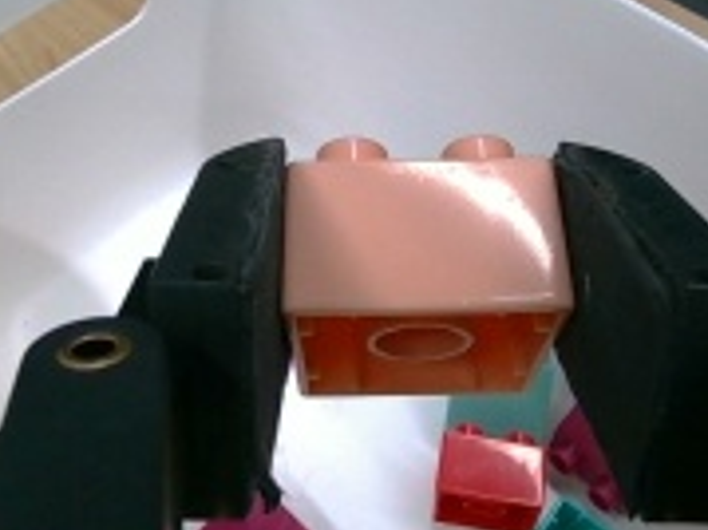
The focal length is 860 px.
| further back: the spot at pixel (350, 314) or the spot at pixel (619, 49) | the spot at pixel (619, 49) |
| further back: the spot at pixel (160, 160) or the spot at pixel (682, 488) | the spot at pixel (160, 160) |
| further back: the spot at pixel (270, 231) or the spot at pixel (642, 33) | the spot at pixel (642, 33) |
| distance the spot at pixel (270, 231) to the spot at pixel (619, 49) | 15.8cm |
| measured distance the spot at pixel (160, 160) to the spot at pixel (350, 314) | 27.2cm |
